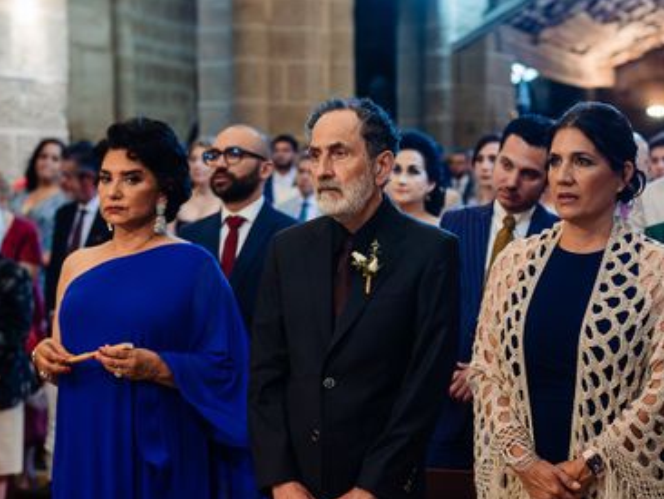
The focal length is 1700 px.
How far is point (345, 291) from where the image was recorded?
4.03 meters

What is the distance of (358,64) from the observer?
738 inches

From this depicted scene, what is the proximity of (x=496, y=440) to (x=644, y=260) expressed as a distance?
511mm

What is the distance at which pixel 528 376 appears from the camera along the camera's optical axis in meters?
3.71

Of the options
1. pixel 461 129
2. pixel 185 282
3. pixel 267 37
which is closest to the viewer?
pixel 185 282

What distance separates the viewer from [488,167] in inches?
314

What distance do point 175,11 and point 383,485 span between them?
17172 mm

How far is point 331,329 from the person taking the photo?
157 inches

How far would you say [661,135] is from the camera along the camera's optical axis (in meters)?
8.12

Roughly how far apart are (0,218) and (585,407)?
4.37 meters

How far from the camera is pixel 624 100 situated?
26.6m

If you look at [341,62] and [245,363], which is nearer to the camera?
[245,363]

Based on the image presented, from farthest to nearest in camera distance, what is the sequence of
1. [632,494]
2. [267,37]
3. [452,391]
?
[267,37] → [452,391] → [632,494]

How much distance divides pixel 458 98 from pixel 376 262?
15769 mm

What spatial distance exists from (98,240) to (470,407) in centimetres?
126

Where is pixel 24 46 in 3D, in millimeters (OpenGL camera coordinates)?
(-1767, 1168, -9888)

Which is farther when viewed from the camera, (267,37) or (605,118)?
(267,37)

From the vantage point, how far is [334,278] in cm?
405

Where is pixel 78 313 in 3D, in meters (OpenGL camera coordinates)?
(-0.63, -0.16, -4.29)

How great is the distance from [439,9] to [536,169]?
46.9 ft

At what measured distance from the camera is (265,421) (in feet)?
13.1

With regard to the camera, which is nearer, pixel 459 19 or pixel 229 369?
pixel 229 369

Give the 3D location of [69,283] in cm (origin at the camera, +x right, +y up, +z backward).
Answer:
(-67, -9, -436)
